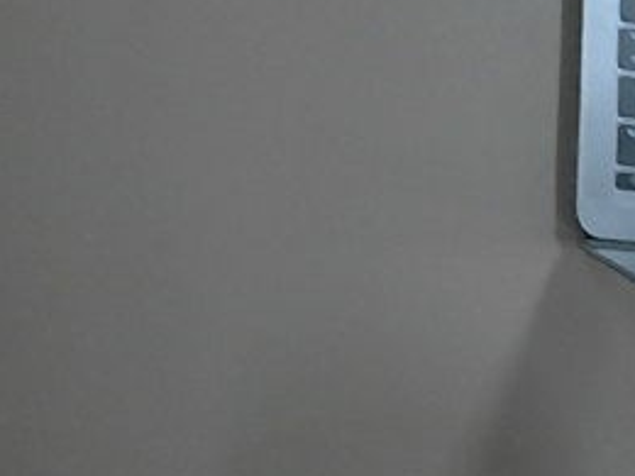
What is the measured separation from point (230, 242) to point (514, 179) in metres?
0.10

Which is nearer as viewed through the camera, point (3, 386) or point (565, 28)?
point (3, 386)

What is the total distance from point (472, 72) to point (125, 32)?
12.0cm

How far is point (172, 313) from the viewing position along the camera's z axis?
37.5cm

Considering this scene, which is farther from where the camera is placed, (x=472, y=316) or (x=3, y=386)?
(x=472, y=316)

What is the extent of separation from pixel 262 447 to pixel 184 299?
0.179 feet

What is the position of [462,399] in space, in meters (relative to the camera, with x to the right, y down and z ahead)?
(0.050, 0.056, 0.393)

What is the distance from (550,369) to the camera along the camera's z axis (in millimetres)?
402

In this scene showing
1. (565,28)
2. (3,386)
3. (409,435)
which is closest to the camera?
(3,386)

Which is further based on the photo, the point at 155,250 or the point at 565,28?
the point at 565,28

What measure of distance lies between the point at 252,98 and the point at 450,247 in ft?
0.28

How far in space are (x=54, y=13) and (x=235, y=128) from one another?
0.07m

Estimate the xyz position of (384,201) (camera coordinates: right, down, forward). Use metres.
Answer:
(0.023, -0.013, 0.396)

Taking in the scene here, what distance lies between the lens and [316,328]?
1.262 ft

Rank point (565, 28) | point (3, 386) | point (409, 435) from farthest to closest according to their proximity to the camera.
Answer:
point (565, 28)
point (409, 435)
point (3, 386)

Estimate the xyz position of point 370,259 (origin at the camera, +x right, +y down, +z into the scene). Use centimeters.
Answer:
(1.8, 0.8, 39.2)

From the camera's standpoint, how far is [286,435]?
14.89 inches

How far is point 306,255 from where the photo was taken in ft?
1.27

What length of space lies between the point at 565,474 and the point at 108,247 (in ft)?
0.57

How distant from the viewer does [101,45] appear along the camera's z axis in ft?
1.25

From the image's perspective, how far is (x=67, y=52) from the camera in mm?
378

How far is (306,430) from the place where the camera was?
0.38 meters

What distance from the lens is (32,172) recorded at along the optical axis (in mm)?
371
